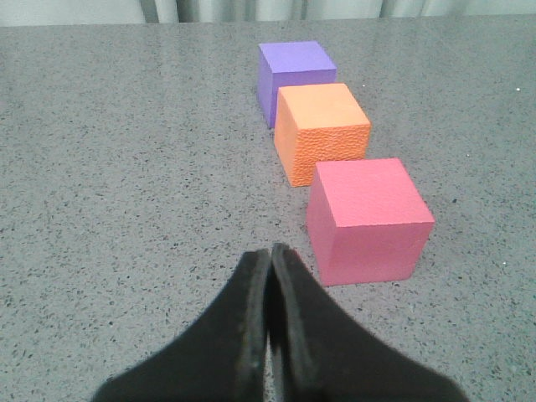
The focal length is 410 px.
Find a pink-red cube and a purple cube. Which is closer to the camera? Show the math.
Pink-red cube: pixel (369, 218), depth ≈ 24.0 cm
Purple cube: pixel (287, 63), depth ≈ 38.2 cm
Compare the depths: 24.0 < 38.2
Closer to the camera: pink-red cube
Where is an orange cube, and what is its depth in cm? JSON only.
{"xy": [322, 125], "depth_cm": 31.0}
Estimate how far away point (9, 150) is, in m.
0.361
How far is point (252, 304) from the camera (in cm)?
8.6
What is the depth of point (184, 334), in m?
0.074
